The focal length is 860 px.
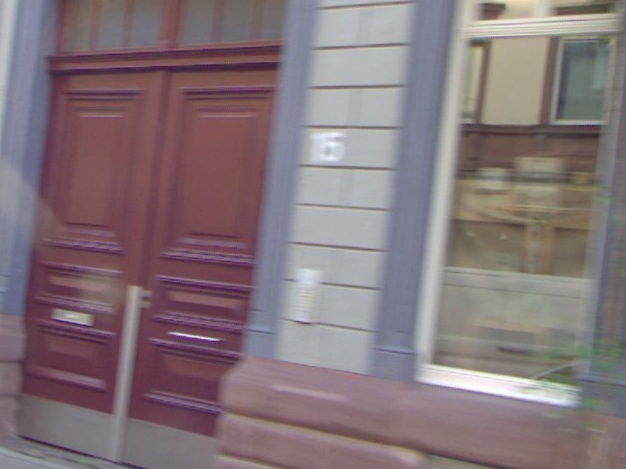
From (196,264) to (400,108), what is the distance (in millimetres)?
1811

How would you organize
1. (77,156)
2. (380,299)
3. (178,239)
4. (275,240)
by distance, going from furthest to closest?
1. (77,156)
2. (178,239)
3. (275,240)
4. (380,299)

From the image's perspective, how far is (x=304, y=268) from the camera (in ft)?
18.4

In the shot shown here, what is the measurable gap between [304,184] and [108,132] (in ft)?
6.28

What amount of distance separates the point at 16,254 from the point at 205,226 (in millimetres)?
1670

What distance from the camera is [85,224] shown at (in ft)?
22.0

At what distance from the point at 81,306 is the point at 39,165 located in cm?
120

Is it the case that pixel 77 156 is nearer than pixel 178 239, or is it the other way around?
pixel 178 239

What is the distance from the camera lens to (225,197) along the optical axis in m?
6.20

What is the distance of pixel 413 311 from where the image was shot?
531 cm

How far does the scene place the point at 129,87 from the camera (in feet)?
21.8

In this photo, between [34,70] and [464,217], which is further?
[34,70]

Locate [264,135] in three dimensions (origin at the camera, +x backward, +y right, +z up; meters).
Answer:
(-6.14, -0.36, 0.67)

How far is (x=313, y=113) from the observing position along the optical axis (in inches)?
225

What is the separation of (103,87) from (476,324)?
11.2 feet

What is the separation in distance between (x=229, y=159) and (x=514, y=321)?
224 cm

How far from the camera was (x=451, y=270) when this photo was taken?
6.07m

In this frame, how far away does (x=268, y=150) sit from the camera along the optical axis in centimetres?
613

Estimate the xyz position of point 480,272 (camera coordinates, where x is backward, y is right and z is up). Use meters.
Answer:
(-5.96, 1.10, -0.26)

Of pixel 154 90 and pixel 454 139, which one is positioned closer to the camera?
pixel 454 139

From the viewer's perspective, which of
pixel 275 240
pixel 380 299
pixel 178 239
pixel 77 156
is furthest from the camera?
pixel 77 156

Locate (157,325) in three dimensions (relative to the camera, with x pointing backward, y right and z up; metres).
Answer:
(-6.31, -1.17, -0.66)

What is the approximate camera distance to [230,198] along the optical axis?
6191mm
